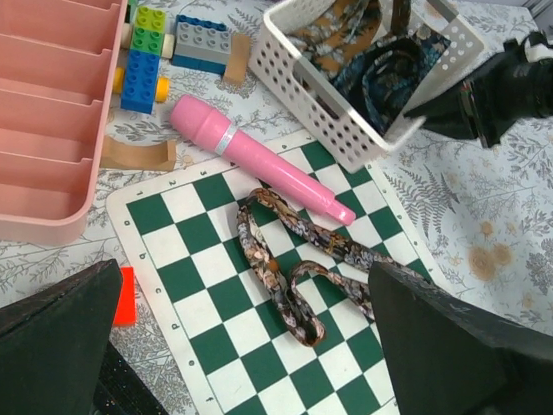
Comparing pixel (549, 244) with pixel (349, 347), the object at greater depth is pixel (549, 244).
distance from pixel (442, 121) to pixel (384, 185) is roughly 106 millimeters
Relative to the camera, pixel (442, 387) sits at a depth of 95 millimeters.
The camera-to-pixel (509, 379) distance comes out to 71 millimeters.
